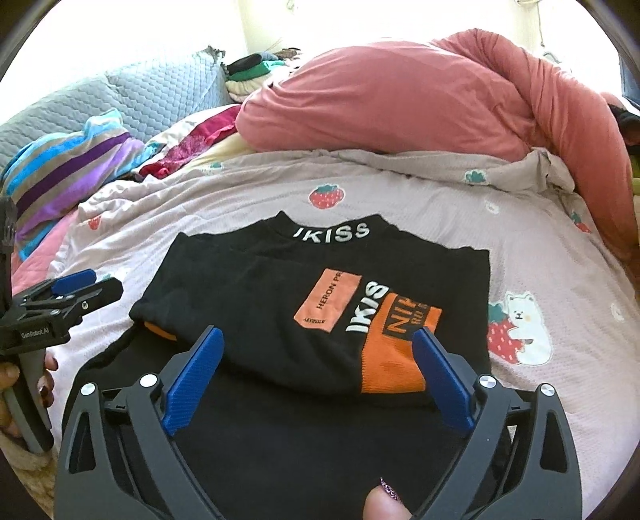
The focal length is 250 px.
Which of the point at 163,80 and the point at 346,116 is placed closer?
the point at 346,116

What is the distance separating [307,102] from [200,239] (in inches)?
13.40

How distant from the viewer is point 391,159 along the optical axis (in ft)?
1.317

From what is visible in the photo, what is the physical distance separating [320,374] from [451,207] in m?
0.304

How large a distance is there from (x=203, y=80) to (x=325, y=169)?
147.6 centimetres

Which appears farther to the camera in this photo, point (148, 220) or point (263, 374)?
point (148, 220)

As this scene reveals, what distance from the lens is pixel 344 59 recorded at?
360 mm

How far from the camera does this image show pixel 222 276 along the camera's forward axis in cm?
26.0

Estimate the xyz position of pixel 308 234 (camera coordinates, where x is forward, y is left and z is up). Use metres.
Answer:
(0.311, 0.012, 0.036)

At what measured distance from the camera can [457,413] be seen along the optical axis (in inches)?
2.46

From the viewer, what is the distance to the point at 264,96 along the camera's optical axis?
49.4 cm

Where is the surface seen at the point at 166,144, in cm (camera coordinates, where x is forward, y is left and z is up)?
(72.9, 58.0, 45.4)

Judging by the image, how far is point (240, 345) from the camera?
190 mm

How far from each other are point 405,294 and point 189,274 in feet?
0.784

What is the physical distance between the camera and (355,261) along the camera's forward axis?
267 mm

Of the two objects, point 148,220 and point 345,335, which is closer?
point 345,335

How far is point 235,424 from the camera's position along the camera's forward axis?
0.490ft

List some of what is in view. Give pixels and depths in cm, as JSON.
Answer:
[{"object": "big salmon-pink duvet", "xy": [420, 92], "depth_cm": 32.6}, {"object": "black sweater", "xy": [256, 288], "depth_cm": 24.5}]
